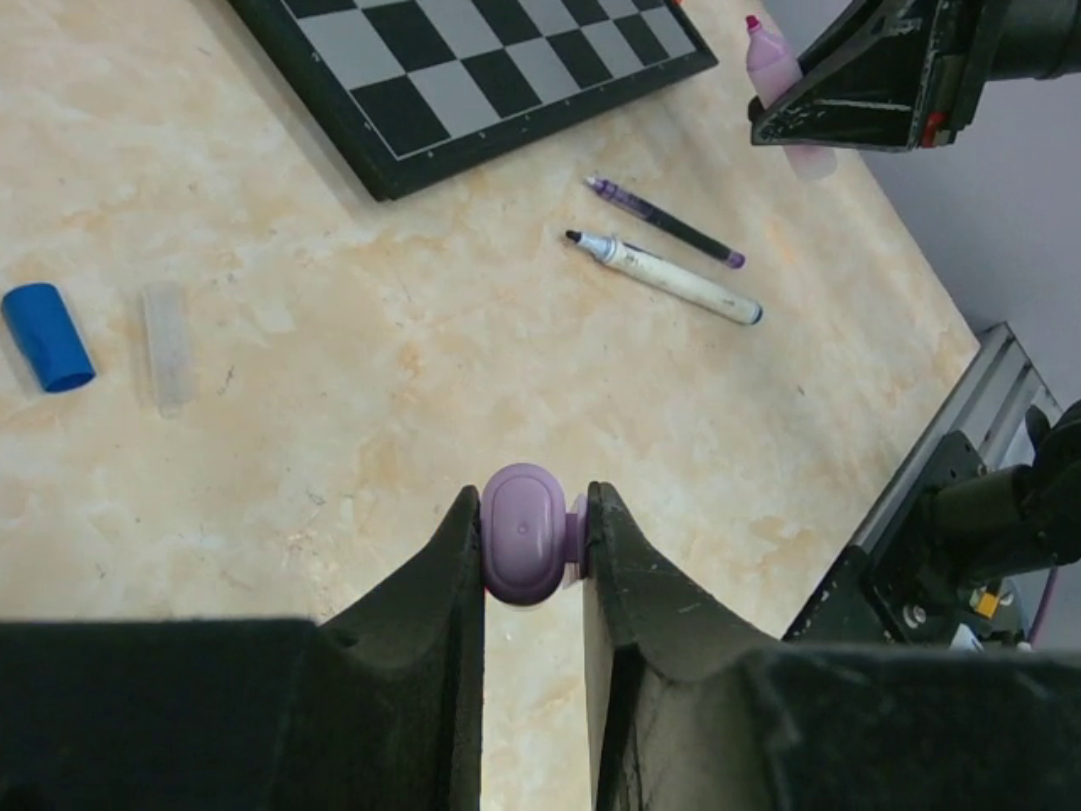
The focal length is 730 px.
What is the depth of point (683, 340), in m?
0.406
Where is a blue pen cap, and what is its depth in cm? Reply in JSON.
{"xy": [36, 311], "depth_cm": 21.6}
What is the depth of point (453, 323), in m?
0.320
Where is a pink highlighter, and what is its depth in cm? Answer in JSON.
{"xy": [771, 66], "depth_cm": 37.3}
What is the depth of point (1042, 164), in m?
0.614
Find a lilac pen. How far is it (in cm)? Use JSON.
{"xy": [602, 186], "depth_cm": 40.6}
